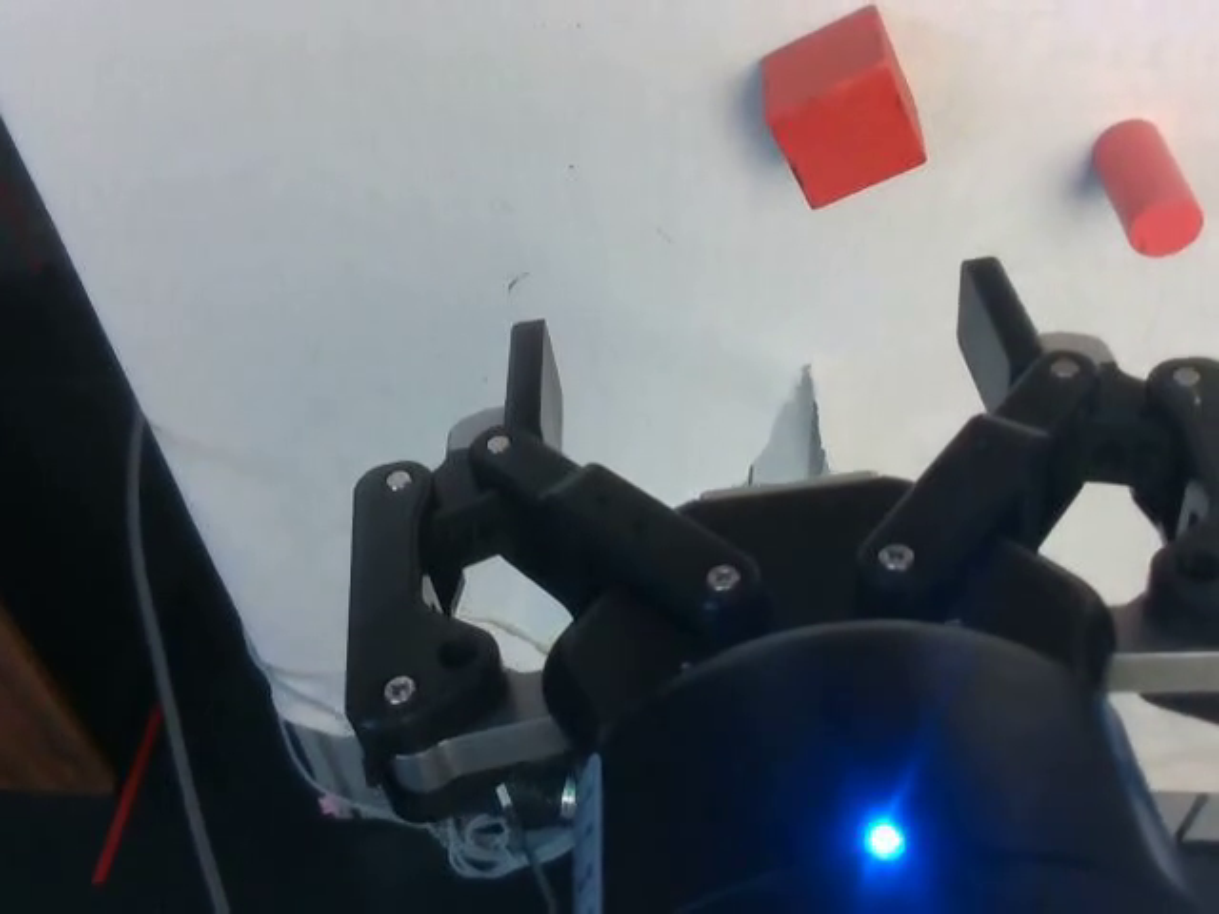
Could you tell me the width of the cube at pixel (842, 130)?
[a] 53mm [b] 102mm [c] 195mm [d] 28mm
a
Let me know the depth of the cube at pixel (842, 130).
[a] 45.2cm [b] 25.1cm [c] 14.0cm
a
